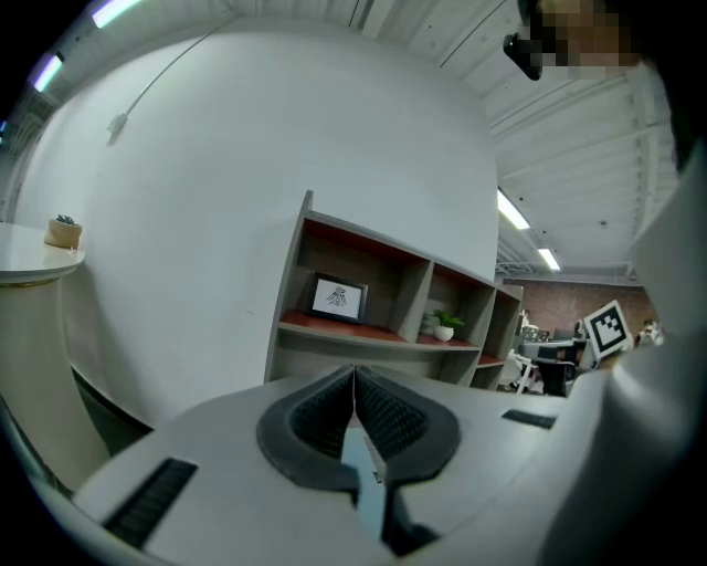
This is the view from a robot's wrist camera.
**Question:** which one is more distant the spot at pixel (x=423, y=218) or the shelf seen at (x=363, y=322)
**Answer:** The spot at pixel (x=423, y=218).

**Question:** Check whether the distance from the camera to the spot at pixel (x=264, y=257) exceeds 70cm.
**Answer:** No.

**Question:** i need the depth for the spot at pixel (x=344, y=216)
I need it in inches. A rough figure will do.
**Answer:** 19in.

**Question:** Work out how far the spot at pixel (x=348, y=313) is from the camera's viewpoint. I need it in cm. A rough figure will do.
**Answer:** 44cm.

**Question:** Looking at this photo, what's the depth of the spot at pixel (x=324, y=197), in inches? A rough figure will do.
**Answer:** 18in.

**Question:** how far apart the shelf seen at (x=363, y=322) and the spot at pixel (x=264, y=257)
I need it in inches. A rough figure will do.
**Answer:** 13in.

